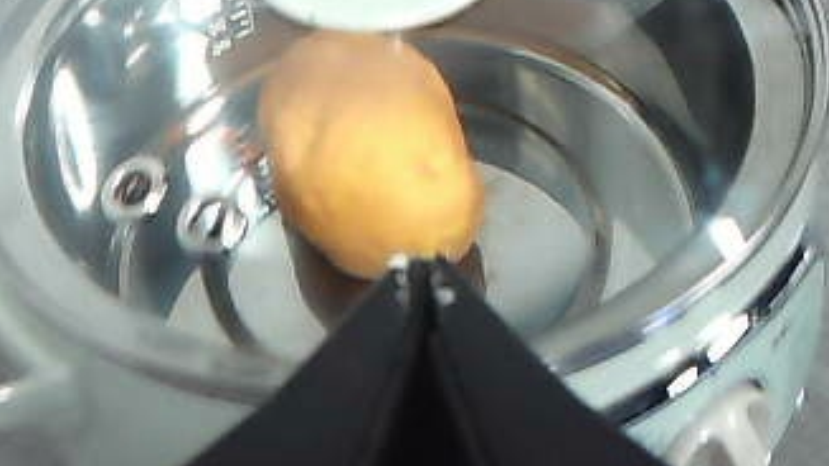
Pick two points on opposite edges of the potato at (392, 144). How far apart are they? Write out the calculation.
Physical span ~ 5.7 cm
Opposite edges: (276, 170), (461, 129)
Apparent span = sqrt((461 - 276)**2 + (170 - 129)**2) = 189 px
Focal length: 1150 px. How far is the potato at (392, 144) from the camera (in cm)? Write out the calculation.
Distance = focal length * physical span / apparent span = 1150 * 5.7 / 189 = 34.7 cm
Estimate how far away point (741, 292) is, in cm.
26.5
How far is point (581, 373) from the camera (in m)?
0.247
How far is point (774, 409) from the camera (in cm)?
29.3
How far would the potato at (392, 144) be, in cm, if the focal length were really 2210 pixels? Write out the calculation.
Distance = focal length * physical span / apparent span = 2210 * 5.7 / 189 = 66.7 cm
